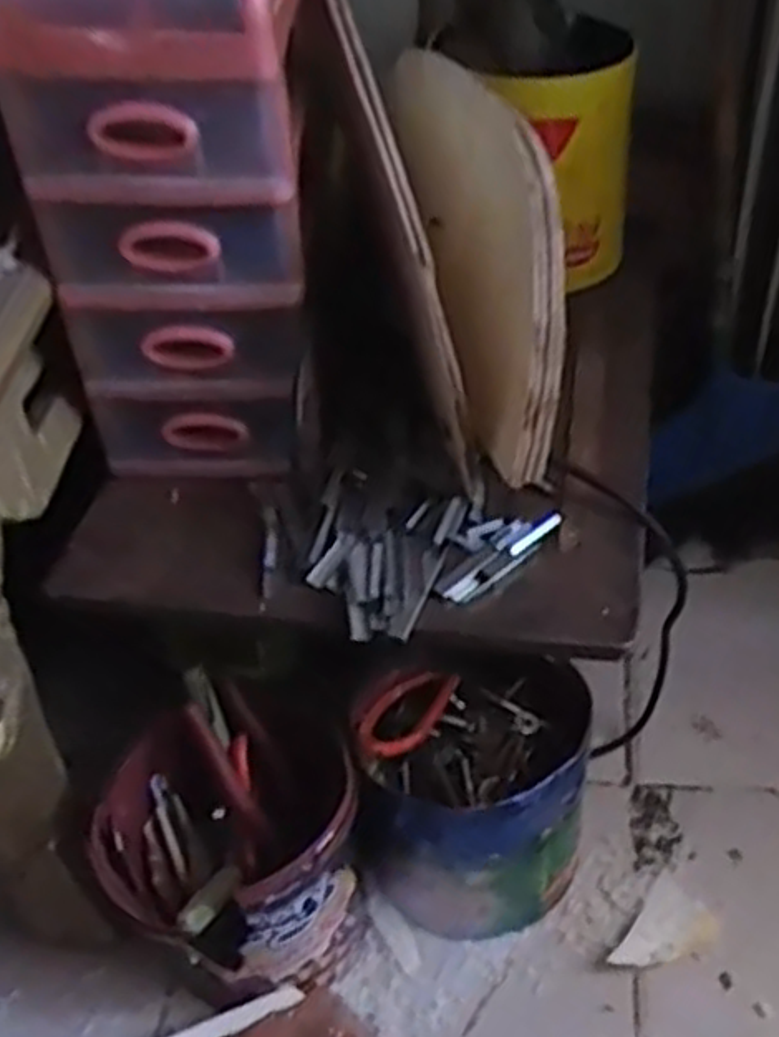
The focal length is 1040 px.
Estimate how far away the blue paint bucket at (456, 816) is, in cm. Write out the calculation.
Endpoints: (476, 658), (476, 941)
Physical size ~ 18.5 cm
Size in pixels = 941 - 658 = 283 px
Depth = focal length * physical size / size in pixels = 1040 * 18.5 / 283 = 68.0 cm
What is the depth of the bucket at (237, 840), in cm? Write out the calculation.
Endpoints: (226, 680), (226, 1000)
Physical size ~ 19.5 cm
Size in pixels = 1000 - 680 = 320 px
Depth = focal length * physical size / size in pixels = 1040 * 19.5 / 320 = 63.4 cm
